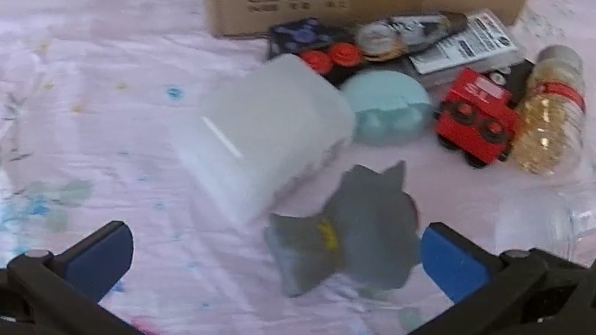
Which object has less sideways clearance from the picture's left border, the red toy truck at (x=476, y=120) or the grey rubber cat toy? the grey rubber cat toy
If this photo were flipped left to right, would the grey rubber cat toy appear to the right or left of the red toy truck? right
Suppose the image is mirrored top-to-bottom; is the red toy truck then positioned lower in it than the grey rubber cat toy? yes
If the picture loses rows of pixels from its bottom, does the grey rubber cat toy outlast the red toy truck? no
